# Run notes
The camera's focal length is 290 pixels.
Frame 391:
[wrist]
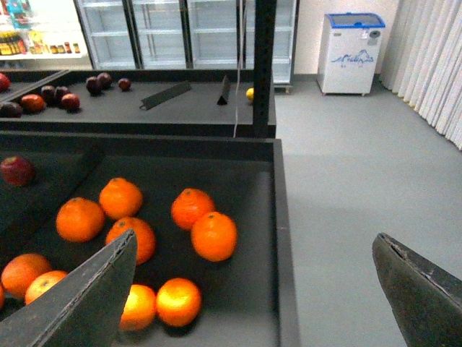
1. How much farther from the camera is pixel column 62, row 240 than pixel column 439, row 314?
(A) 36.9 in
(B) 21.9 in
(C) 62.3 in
B
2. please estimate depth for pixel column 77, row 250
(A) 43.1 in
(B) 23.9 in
B
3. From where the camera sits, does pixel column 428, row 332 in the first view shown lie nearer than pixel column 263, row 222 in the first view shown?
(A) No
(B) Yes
B
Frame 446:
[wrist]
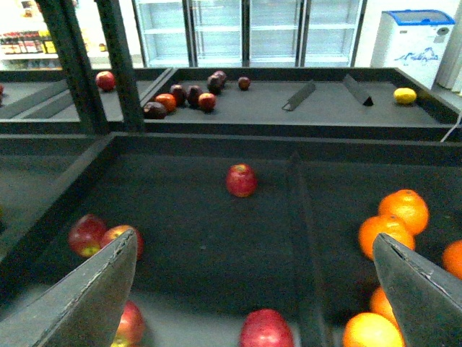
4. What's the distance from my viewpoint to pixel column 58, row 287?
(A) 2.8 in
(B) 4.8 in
A
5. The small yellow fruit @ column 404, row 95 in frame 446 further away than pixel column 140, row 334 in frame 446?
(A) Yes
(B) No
A
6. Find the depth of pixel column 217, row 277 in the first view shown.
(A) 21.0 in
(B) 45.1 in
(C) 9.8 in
A
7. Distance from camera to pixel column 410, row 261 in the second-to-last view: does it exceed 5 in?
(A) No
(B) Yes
A
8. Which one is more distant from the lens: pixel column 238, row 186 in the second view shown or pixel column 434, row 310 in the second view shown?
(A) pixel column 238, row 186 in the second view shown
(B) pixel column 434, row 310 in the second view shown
A
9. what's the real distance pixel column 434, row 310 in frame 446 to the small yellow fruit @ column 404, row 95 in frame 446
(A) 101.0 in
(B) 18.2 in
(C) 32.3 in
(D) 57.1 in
D
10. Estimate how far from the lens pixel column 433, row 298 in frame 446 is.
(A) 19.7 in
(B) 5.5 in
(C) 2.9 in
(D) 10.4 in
C
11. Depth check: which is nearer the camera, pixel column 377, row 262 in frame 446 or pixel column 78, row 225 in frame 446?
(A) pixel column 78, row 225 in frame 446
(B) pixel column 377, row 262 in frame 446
B
